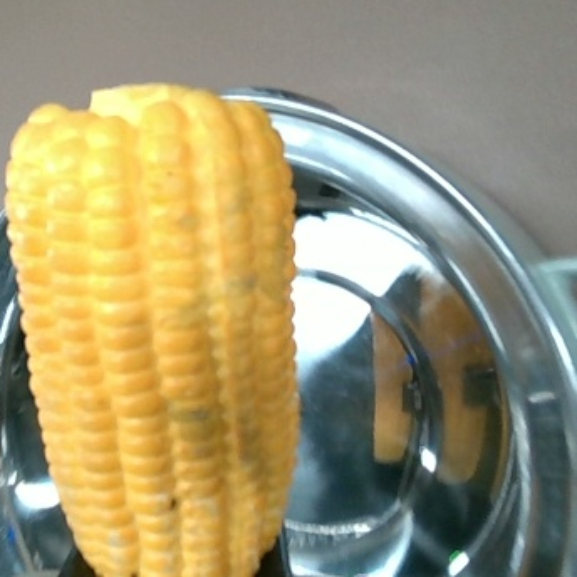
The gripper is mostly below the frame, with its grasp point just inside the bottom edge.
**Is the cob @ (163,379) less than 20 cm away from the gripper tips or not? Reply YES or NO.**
YES

